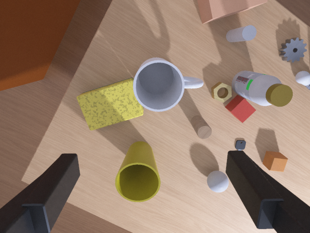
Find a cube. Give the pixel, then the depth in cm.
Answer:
(240, 108), 38.5 cm

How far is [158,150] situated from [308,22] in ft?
3.31

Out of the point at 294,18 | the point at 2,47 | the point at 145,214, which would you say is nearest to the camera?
the point at 294,18

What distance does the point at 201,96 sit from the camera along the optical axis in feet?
1.35

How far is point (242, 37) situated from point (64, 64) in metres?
0.89

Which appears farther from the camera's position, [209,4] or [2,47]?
[2,47]

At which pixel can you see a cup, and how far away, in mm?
(138, 175), 407 mm

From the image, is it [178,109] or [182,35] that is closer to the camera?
[182,35]

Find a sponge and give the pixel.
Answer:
[109,104]

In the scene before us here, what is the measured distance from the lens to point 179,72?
0.935 ft

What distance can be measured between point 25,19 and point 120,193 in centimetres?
60.5

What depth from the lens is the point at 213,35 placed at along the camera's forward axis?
0.38 meters

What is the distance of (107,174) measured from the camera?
45.4 centimetres

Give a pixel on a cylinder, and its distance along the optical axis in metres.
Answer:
[201,127], 0.366 metres

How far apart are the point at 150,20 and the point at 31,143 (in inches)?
40.31

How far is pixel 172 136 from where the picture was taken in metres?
0.43

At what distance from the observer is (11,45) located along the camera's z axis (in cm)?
64.6

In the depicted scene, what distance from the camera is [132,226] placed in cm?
49.5

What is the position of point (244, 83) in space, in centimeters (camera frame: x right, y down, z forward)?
(14.6, -5.4, 35.3)

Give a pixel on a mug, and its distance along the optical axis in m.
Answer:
(161, 84), 0.398 m

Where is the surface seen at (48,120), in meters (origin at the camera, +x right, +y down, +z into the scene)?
(-0.532, 0.018, 1.082)

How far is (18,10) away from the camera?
1.935 ft

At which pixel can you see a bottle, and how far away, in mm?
[262, 89], 309 mm
